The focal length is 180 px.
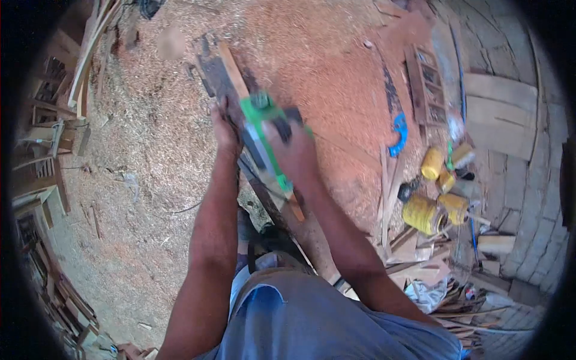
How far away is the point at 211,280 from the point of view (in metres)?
0.229

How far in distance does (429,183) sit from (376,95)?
584mm

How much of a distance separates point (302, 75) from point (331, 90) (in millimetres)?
106

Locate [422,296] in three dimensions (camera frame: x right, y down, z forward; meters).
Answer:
(1.169, 1.015, 1.125)

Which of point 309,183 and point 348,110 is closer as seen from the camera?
point 309,183

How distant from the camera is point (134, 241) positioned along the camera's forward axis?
948 mm

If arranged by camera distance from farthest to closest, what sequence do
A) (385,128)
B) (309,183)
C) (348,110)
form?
1. (385,128)
2. (348,110)
3. (309,183)

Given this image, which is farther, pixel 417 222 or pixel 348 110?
pixel 417 222

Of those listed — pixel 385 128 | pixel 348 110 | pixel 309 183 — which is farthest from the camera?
pixel 385 128

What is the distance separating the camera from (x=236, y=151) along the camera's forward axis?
0.430 metres

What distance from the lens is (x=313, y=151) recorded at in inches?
12.70

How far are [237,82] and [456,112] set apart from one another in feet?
3.540

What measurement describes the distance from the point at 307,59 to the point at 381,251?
0.834 meters

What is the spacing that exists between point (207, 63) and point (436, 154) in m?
0.987

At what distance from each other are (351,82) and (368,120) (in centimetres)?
15.3

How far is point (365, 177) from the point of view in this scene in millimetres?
649

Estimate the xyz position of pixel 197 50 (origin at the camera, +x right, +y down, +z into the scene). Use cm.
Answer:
(-30.5, -42.4, 40.9)

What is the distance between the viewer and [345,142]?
1.914ft

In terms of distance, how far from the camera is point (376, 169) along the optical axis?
649mm

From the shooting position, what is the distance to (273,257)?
58.9 cm

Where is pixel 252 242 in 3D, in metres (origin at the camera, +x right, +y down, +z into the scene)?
(-0.154, 0.217, 0.653)

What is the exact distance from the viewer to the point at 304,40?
465 millimetres
